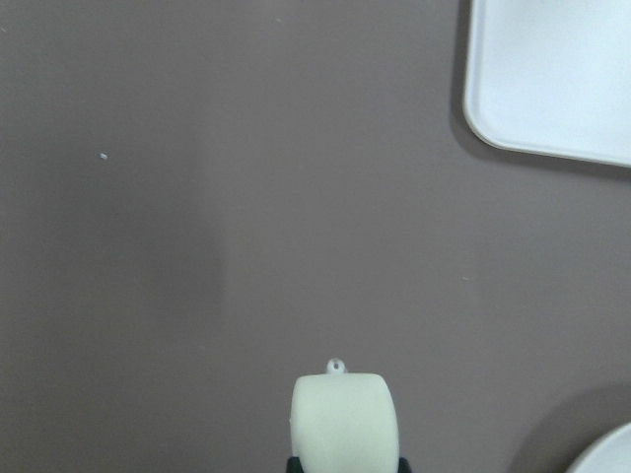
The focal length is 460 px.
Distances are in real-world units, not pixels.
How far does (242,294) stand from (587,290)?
0.248 m

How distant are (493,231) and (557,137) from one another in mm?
92

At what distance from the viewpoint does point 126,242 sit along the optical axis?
0.304 meters

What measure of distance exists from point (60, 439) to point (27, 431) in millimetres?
21

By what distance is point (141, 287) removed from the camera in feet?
0.987

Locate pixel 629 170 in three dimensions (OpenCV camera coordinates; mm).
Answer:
(241, -52, 350)

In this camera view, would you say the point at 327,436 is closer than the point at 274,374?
Yes

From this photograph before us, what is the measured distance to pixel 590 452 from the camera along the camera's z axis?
298 millimetres

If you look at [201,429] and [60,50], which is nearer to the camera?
[201,429]

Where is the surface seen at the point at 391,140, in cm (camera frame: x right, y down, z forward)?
(5.6, -7.2, 33.4)

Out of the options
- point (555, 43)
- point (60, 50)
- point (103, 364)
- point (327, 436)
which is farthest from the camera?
point (555, 43)

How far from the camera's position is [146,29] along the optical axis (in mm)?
327

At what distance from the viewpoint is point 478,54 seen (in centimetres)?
35.2

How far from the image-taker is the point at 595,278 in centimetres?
33.4

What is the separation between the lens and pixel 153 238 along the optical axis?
0.306 meters

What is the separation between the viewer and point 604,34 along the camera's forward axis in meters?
0.365

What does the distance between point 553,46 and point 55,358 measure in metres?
0.425

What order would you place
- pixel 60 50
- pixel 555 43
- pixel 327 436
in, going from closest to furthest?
1. pixel 327 436
2. pixel 60 50
3. pixel 555 43

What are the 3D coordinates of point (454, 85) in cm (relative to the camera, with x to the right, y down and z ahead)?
(10.4, -11.6, 34.5)

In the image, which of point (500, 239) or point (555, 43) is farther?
point (555, 43)

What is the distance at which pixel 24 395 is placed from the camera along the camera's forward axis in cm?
28.4

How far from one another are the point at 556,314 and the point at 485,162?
4.77 inches

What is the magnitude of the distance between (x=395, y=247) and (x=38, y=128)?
0.258m
